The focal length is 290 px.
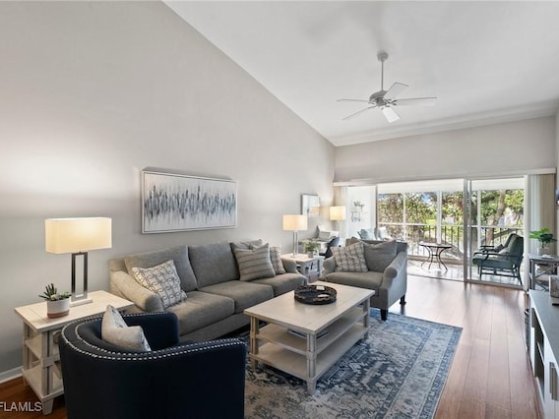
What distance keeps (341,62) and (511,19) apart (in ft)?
5.93

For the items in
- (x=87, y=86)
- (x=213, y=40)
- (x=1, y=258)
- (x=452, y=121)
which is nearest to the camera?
(x=1, y=258)

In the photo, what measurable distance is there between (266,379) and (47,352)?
155cm

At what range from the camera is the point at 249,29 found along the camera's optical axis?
11.9 feet

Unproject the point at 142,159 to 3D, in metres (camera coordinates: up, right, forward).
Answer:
(0.56, -1.55, 3.38)

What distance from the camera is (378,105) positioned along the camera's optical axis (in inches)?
137

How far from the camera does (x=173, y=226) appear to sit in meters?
3.67

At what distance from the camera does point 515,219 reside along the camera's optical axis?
5056mm

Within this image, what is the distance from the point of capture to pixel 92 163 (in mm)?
2977

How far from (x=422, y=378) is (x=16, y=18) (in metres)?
4.44

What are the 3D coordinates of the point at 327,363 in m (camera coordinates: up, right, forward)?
(-1.21, 0.38, 2.30)

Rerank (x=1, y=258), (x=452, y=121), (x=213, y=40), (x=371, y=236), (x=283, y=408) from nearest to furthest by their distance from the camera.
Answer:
(x=283, y=408) < (x=1, y=258) < (x=213, y=40) < (x=452, y=121) < (x=371, y=236)

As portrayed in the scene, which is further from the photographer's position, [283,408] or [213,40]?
[213,40]

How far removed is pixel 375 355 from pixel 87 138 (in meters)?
3.45

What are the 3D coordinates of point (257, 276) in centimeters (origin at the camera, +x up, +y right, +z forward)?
(-87, -28, 379)

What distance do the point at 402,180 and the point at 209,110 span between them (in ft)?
13.5

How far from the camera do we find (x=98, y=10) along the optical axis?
2.97m

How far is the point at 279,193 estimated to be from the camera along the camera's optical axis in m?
5.41

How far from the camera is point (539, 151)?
474 cm

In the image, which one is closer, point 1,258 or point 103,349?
point 103,349

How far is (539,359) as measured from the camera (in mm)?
2151

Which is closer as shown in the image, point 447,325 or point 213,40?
point 447,325

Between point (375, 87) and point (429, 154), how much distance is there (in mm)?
2248
